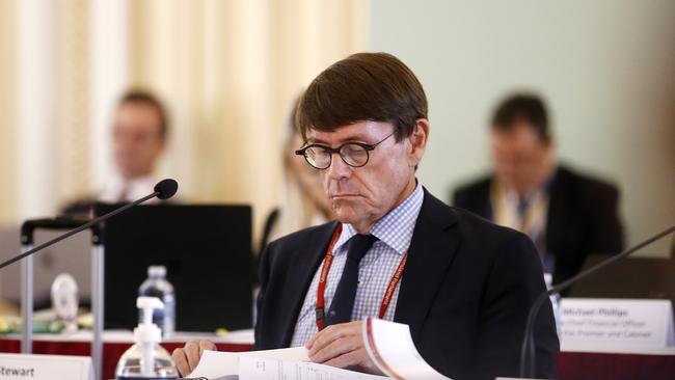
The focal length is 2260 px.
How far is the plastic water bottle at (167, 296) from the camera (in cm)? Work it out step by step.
Edges: (147, 267), (173, 334)
True size ≈ 24.7 cm
Size in the image = √((173 - 147)² + (334 - 267)²) = 72 px
Distance from the camera = focal length · true size / size in the image = 2260 · 24.7 / 72 = 775.3 cm
